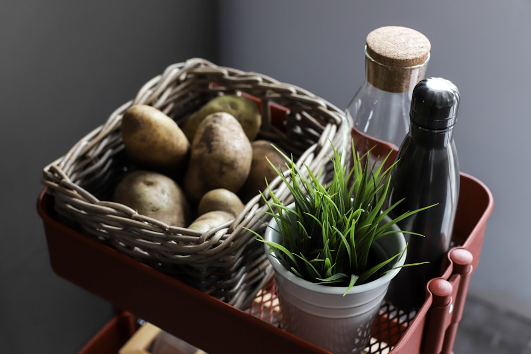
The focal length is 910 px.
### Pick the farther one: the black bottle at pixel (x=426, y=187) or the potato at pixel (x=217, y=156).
potato

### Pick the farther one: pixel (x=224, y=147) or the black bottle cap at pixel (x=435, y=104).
pixel (x=224, y=147)

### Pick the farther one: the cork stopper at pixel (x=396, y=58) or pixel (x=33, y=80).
pixel (x=33, y=80)

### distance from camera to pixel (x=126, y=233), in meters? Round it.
0.89

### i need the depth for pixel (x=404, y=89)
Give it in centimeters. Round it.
86

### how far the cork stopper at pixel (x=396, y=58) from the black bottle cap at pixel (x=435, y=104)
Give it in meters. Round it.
0.08

